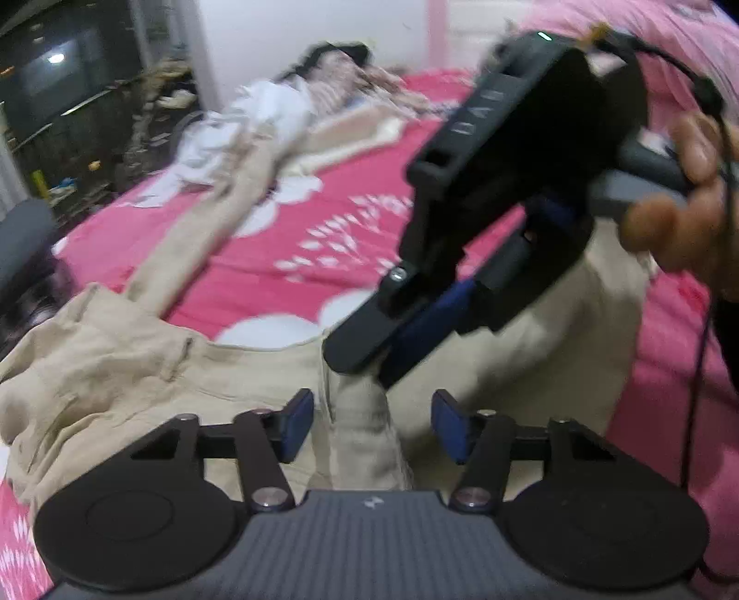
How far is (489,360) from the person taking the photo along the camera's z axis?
21.5cm

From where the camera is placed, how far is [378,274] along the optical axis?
1.014 feet

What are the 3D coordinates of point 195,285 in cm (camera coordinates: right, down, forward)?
(-19.4, -3.4, 34.2)

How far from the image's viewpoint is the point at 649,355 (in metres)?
0.207

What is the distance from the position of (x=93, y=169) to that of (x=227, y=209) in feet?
9.243

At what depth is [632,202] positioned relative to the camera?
0.301 ft

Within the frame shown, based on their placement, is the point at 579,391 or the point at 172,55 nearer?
the point at 579,391

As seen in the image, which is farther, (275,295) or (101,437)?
(275,295)

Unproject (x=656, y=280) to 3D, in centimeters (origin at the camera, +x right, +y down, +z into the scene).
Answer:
(28.6, -3.7, 26.0)

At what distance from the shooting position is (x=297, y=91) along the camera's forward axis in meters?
0.553

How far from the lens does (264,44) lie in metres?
1.396

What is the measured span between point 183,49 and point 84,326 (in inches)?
86.82

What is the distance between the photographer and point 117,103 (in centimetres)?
195.4

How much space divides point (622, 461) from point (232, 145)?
689mm

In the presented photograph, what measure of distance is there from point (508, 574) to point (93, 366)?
32.2 centimetres

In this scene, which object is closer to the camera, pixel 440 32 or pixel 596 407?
pixel 596 407

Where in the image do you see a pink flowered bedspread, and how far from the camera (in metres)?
[286, 239], 0.377 metres

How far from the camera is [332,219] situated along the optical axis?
1.289ft
